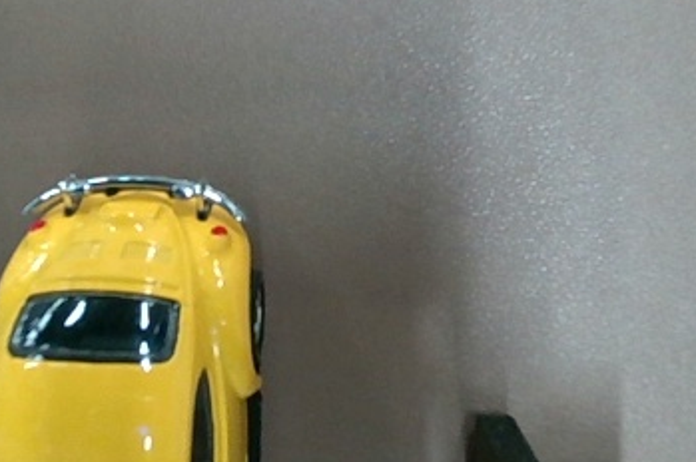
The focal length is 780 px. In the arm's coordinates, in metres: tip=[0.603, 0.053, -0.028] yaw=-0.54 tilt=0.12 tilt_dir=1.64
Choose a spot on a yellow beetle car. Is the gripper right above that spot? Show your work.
Yellow beetle car: at (124, 439)
Where the gripper would land: (248, 431)
Gap right in the image ≈ -0.008 m
Gap up in the image ≈ 0.021 m
Image right, in the arm's axes = (cos(yaw), sin(yaw)) = (cos(-0.54), sin(-0.54)) = (0.858, -0.514)
Image up, in the arm's axes = (-sin(yaw), cos(yaw)) = (0.514, 0.858)
Move = gap right × image right + gap up × image up = -0.008 × (0.858, -0.514) + 0.021 × (0.514, 0.858) = (0.004, 0.022) m
New position = tip + move = (0.603, 0.053) + (0.004, 0.022) = (0.607, 0.075) m
Length of the move = √(0.004² + 0.022²) = 0.022 m
Lined up (within 0.02 m)? 0.022 ≥ 0.02, so no
